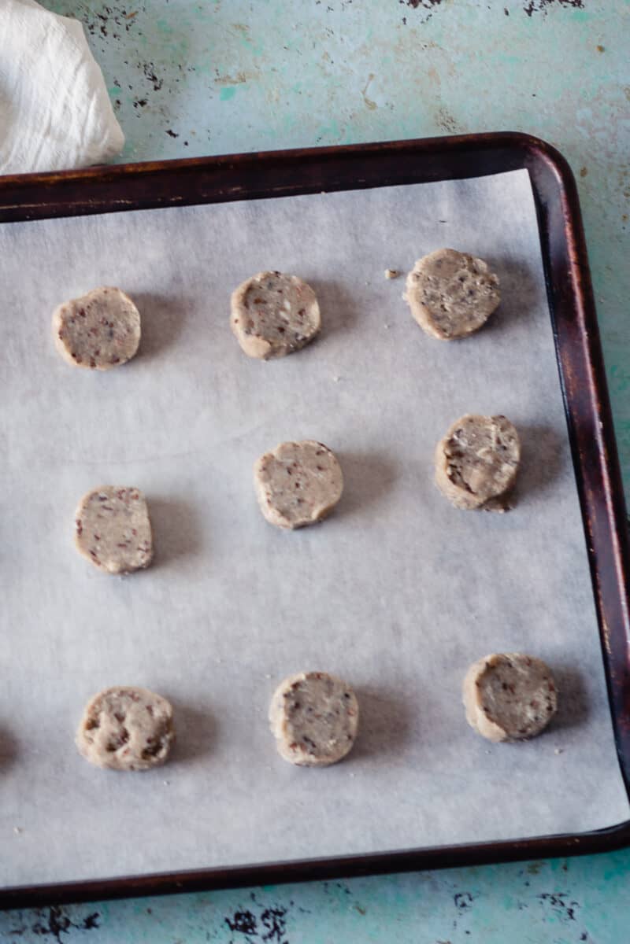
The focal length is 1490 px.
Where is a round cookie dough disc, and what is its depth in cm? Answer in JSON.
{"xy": [126, 728], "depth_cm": 68.1}
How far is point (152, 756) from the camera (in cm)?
68.1
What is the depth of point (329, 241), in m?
0.733
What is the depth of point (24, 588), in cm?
70.0
